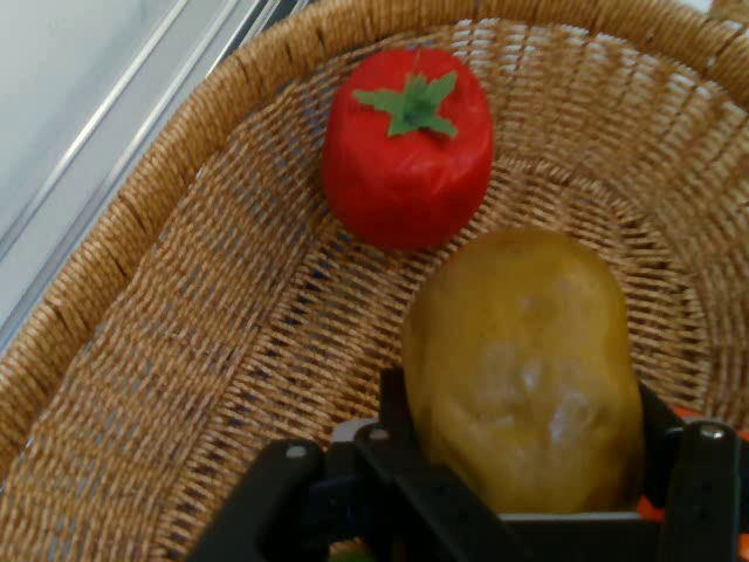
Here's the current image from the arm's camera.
The yellow-brown potato is where the red tomato @ 404,153 has to end up. Which way does it move, left or right?
=> right
To be at the yellow-brown potato, must the red tomato @ 404,153 go farther from the camera or closer to it?
=> closer
The yellow-brown potato remains still. In the picture, must the red tomato @ 404,153 travel down or up to get to it?
=> down
is a 1 inch opening between the fingers too small for the red tomato @ 404,153? Yes or no?
=> yes
